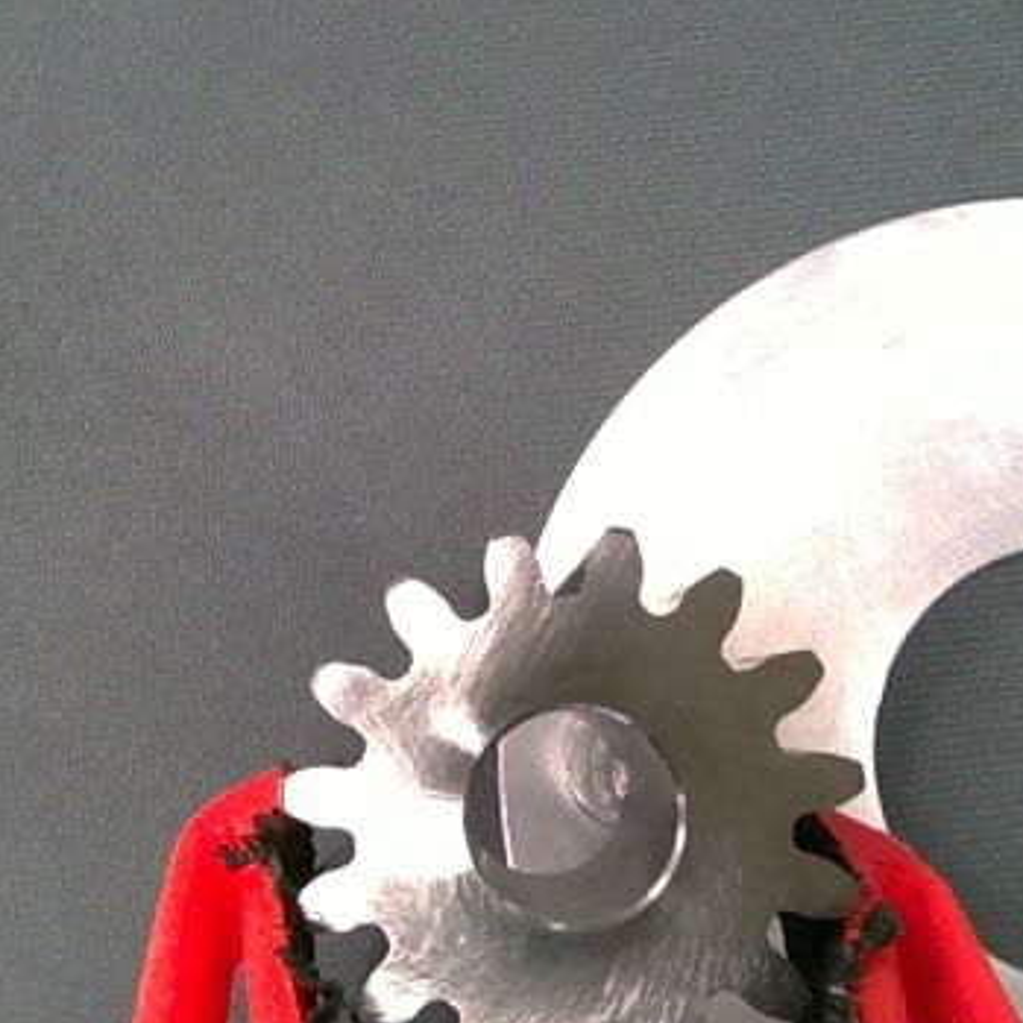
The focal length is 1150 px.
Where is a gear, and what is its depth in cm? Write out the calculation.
Pixel: (605, 954)
Edge pixels: (414, 658), (768, 1013)
Size in the image = √((768 − 414)² + (1013 − 658)²) = 501 px
Actual size ≈ 3.4 cm
Depth = focal length × actual size / size in the image = 1150 × 3.4 / 501 = 7.8 cm
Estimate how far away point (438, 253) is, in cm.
14.6
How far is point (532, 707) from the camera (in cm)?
8.1
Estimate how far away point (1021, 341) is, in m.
0.13
